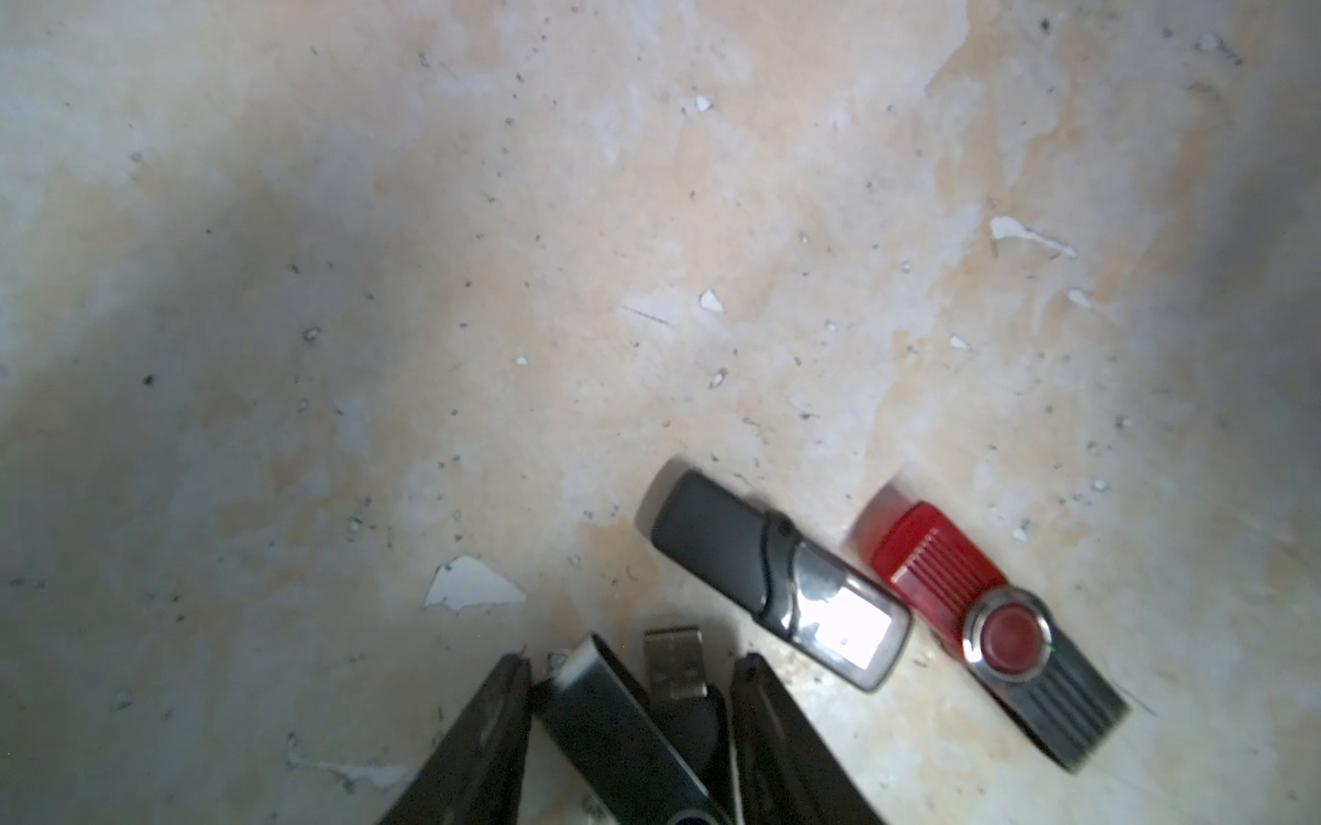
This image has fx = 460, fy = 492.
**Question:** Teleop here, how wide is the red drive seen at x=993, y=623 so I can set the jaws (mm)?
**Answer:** 18

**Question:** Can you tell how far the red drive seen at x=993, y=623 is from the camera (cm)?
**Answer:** 8.6

